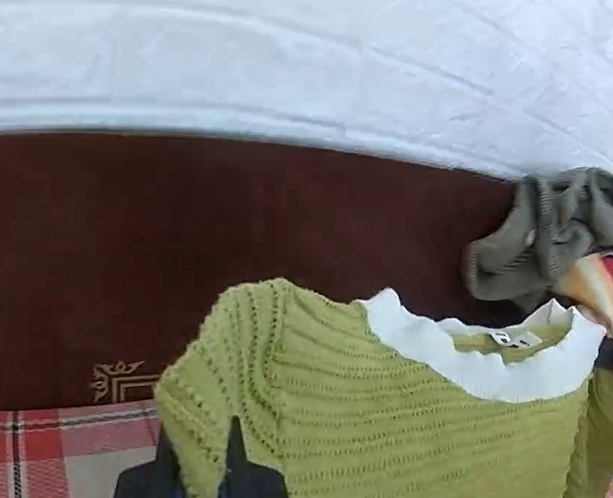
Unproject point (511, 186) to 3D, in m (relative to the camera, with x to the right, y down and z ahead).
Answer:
(0.252, -0.082, 0.511)

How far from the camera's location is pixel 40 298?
0.303m

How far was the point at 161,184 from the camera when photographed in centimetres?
31.4

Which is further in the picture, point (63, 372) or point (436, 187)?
point (436, 187)

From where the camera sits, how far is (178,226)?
0.335 meters

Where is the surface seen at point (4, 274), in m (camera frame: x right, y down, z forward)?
(-0.220, 0.012, 0.279)

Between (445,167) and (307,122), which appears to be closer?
(307,122)

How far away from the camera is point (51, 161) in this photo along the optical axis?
0.873ft

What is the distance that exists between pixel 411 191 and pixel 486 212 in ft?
0.436

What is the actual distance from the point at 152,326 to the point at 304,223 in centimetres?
15.7

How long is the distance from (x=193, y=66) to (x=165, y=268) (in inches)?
6.26

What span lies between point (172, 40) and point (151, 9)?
2.8 centimetres

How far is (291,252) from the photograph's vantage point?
1.306ft

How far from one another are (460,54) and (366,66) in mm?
124

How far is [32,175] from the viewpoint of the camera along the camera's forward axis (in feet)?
0.863

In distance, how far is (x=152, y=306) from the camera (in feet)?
1.162

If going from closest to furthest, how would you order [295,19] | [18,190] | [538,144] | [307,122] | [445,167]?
[18,190] → [295,19] → [307,122] → [445,167] → [538,144]

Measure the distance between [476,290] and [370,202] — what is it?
0.199 metres

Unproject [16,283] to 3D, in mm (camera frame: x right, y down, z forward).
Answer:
(-213, 21, 287)

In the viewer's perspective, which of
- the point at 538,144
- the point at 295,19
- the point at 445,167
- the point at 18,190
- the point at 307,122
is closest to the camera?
the point at 18,190

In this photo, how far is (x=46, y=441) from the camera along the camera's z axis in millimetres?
304

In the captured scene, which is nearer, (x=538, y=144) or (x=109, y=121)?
(x=109, y=121)

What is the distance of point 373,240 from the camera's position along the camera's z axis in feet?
1.440
